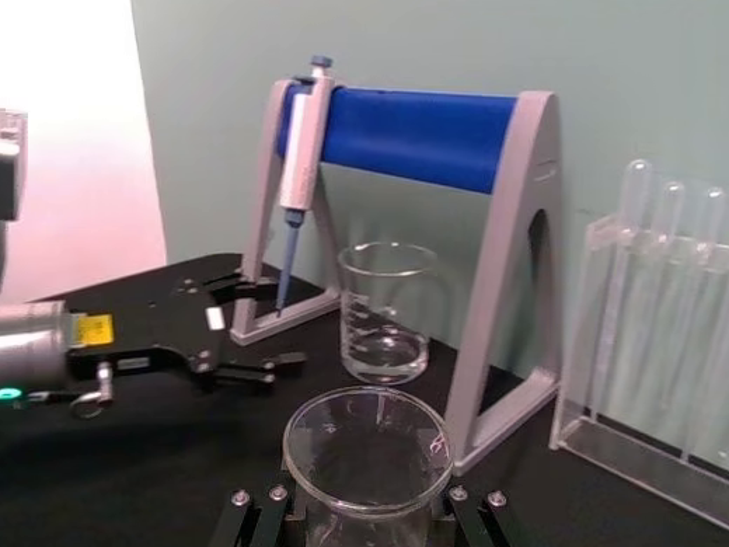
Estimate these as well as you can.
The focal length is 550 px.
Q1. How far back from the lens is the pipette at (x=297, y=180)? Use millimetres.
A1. 494 millimetres.

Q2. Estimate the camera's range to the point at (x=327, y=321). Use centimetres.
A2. 64.3 centimetres.

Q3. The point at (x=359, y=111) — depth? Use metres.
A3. 0.474 metres.

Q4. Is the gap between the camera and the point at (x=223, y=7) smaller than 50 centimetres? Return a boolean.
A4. False

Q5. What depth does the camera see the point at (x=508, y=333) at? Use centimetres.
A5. 54.3 centimetres.

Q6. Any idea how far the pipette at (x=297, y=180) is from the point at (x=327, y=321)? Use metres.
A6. 0.205 metres.

